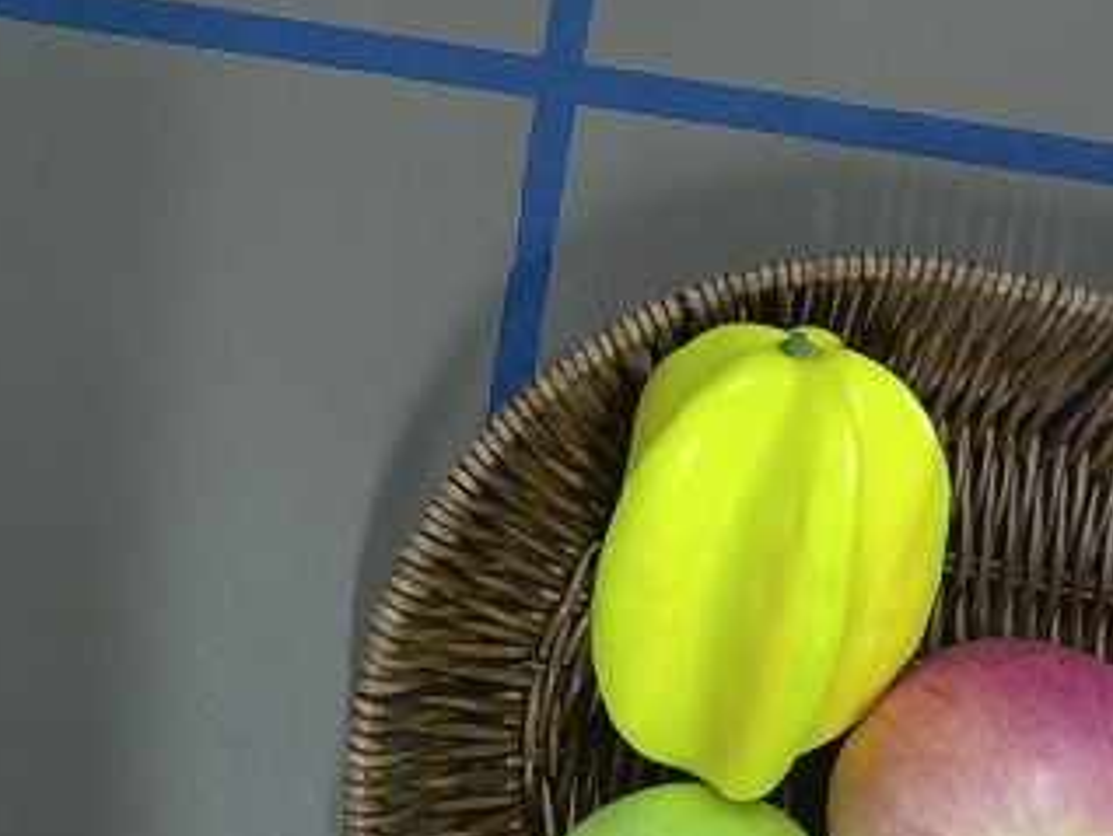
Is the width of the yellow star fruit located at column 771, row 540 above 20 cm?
No
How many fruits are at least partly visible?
There are three fruits at least partly visible.
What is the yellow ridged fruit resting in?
The yellow ridged fruit is in a brown basket.
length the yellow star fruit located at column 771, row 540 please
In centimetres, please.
10.0 cm
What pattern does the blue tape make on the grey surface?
Crossing lines
